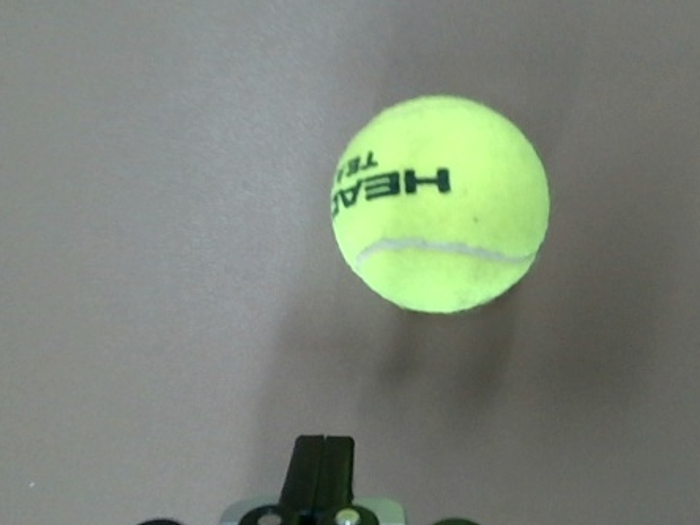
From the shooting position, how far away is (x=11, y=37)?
0.719 feet

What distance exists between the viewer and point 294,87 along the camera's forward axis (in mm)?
217

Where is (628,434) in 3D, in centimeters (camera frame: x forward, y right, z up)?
(22.6, 10.3, -6.4)

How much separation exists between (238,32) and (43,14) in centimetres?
7.1

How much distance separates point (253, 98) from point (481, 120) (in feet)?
0.292

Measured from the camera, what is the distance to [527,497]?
0.231 metres

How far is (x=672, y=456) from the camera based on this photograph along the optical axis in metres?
0.226

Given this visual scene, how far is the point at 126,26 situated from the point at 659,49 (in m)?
0.189

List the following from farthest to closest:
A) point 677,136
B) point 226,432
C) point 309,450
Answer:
point 226,432 > point 677,136 > point 309,450

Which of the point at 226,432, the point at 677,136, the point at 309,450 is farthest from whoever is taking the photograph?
the point at 226,432

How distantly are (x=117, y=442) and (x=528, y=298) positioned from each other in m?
0.164

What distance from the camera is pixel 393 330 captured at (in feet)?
0.741

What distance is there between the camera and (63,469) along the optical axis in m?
0.239

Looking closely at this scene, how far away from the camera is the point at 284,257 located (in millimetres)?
224

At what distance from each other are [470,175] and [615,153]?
0.084m

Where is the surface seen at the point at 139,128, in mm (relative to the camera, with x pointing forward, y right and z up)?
(221, -76, 49)

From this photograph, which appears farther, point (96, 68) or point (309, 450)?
point (96, 68)

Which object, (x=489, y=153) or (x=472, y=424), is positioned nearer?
(x=489, y=153)

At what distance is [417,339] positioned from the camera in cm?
22.6

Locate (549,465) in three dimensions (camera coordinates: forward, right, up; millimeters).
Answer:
(229, 74, -76)

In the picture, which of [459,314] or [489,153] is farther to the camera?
[459,314]

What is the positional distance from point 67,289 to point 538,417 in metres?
0.182

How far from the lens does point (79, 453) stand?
23.8 cm
